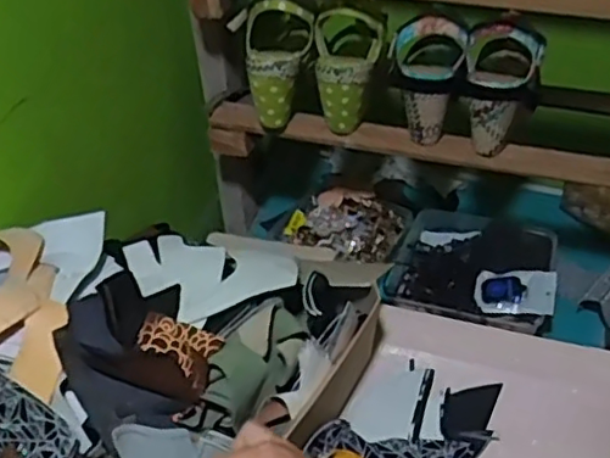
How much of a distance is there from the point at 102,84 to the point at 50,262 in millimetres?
398

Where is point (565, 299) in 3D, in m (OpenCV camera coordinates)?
(0.368, 0.099, 1.007)

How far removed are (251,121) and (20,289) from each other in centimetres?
37.7

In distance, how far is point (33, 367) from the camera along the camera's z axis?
1.888 feet

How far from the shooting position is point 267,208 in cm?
115.1

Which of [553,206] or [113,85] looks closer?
[113,85]

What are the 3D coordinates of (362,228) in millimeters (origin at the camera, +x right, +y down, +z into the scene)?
(80, 0, 1017)

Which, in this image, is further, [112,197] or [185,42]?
[112,197]

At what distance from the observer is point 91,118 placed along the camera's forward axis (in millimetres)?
1024

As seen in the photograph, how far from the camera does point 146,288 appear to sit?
25.99 inches

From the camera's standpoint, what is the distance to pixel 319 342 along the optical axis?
0.62 m

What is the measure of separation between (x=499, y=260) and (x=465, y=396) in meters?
0.33

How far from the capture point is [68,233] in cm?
68.4

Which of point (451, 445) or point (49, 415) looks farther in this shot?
point (451, 445)

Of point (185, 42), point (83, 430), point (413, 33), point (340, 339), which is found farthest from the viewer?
point (185, 42)

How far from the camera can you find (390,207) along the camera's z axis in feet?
3.45

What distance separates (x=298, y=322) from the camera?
0.62 m

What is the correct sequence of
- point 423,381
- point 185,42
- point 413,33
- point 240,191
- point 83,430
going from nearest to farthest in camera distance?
point 83,430, point 423,381, point 413,33, point 185,42, point 240,191

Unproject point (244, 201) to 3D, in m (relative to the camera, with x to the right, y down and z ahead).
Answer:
(-0.091, -0.041, 1.106)

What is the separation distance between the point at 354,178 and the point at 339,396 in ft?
1.91

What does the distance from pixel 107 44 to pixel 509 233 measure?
1.931 feet

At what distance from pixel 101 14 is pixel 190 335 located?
1.648 feet

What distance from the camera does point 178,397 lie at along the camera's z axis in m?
0.56
